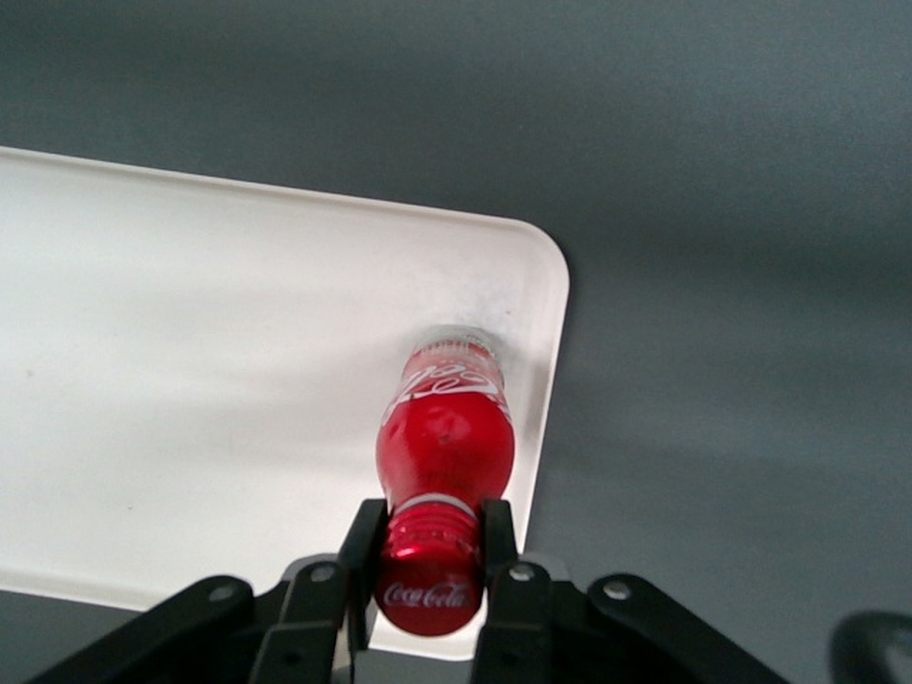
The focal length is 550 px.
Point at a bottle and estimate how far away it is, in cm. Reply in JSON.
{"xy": [445, 441], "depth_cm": 17.3}
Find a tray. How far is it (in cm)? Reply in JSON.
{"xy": [207, 334], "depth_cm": 32.3}
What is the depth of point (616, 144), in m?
0.300
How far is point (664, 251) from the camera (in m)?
0.307
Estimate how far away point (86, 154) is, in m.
0.310
